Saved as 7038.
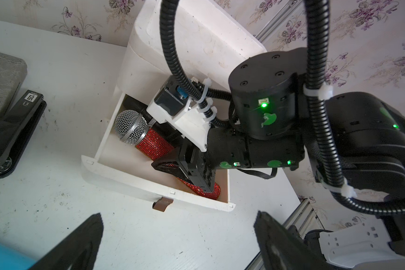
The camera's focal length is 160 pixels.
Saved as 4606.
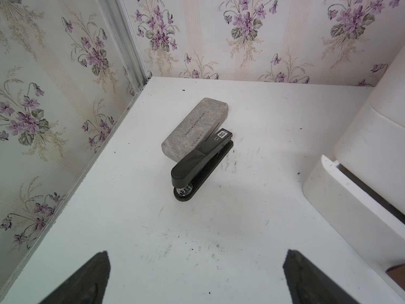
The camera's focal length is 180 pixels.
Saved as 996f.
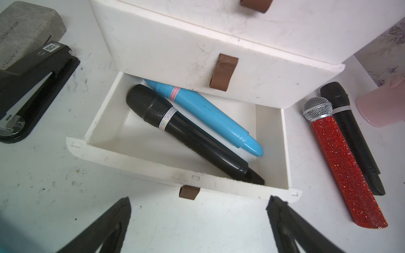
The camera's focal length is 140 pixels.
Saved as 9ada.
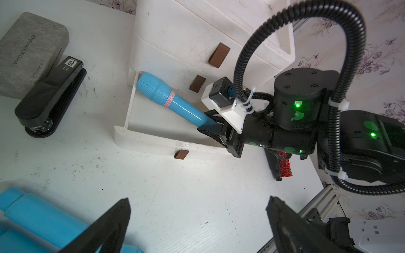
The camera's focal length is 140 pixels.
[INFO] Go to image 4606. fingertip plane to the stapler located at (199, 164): 0.19m
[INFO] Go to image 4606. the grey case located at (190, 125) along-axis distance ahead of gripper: 0.29m
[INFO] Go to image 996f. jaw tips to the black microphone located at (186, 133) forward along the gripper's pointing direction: 0.12m
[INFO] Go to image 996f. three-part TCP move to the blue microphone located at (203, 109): 0.01m right / 0.01m up / 0.15m forward
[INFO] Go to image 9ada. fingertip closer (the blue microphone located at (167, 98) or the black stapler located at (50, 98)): the blue microphone
